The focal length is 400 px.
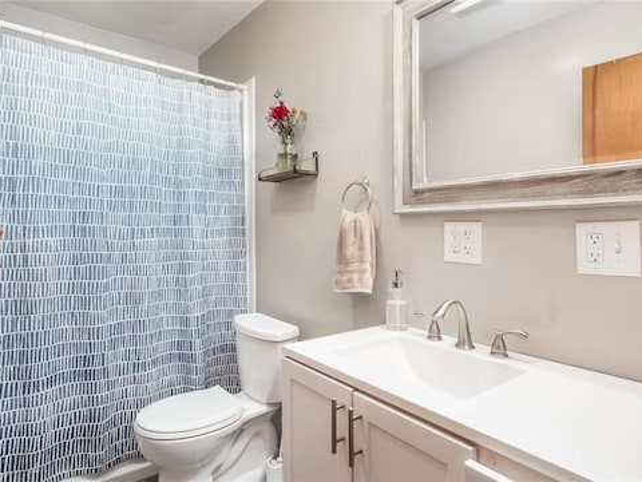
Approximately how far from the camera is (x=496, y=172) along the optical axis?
1161 millimetres

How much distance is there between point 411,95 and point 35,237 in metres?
1.52

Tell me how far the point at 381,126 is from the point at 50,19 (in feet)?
7.13

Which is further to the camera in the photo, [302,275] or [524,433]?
[302,275]

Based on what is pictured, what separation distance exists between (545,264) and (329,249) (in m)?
0.88

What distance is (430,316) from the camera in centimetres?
130

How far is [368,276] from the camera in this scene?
1457 mm

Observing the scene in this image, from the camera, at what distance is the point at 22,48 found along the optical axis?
1523mm

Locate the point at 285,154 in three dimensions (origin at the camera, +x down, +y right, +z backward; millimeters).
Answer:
(-406, -168, -1871)

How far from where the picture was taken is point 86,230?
5.46ft

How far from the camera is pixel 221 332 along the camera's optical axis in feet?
6.87

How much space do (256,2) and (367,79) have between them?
1.07 metres

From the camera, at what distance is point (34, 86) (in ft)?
5.07

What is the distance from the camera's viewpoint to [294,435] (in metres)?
1.15

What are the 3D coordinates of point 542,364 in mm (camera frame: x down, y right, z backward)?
(317, 567, -1028)

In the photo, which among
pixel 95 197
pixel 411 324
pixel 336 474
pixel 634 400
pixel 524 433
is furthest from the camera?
pixel 95 197

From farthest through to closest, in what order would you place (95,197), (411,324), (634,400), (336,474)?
(95,197), (411,324), (336,474), (634,400)

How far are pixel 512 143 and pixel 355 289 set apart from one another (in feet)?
2.29

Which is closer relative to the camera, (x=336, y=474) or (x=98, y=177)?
(x=336, y=474)

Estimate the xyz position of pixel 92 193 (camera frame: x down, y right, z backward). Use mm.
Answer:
(-202, -973, -1684)

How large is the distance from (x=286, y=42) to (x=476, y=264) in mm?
1470

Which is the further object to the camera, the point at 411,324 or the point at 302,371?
the point at 411,324

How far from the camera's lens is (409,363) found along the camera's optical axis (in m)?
1.22
